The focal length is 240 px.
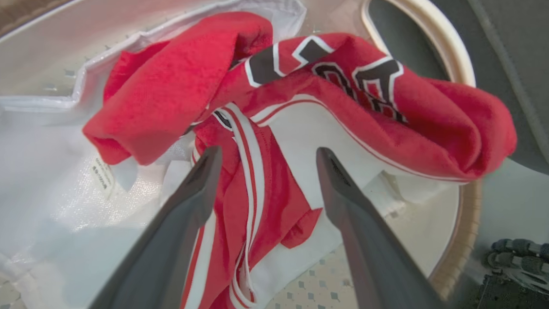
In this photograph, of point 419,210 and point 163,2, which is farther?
point 419,210

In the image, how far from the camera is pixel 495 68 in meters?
0.24

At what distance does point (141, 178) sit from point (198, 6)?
0.13 m

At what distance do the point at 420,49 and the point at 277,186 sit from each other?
11.28 inches

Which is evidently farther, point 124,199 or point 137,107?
point 124,199

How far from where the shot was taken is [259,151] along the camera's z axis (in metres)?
0.15

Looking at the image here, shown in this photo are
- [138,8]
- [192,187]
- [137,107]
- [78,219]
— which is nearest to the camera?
[192,187]

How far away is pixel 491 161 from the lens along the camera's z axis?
4.14 inches

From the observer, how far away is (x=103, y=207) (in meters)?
0.17

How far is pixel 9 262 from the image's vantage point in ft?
0.44

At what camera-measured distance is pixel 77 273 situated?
158mm

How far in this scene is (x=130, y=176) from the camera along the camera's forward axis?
0.18m

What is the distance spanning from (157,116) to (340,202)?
0.09m

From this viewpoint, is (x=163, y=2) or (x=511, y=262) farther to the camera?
(x=511, y=262)

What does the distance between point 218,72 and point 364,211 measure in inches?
3.69

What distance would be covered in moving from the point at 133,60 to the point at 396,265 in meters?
0.17

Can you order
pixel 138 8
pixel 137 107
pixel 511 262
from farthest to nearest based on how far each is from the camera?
pixel 511 262, pixel 138 8, pixel 137 107

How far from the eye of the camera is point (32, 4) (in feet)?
0.32

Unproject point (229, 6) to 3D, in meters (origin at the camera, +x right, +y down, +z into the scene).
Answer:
(-0.033, -0.106, 0.168)

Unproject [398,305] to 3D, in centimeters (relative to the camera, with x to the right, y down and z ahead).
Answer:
(2.9, 3.6, 5.5)

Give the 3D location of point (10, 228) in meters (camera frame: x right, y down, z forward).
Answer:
(-0.172, 0.049, 0.136)

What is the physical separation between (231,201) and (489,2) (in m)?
0.29

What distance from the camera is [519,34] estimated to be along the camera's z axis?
0.21 metres
